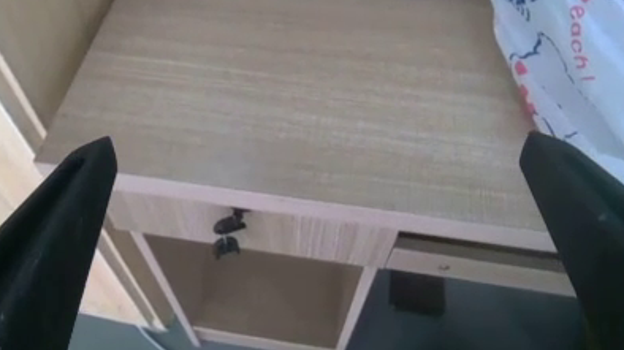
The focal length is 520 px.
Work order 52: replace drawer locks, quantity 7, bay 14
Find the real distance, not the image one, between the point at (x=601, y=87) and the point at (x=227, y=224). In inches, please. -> 11.9 inches
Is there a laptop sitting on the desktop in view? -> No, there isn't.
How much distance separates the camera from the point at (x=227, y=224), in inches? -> 17.5 inches
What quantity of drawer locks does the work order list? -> 7 drawer locks
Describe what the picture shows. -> Two dark gripper fingers frame a wood-grain desk with a drawer that has keys hanging from it, an open compartment below, and a white printed item at the upper right.
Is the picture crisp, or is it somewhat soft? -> It is somewhat soft and low in detail.
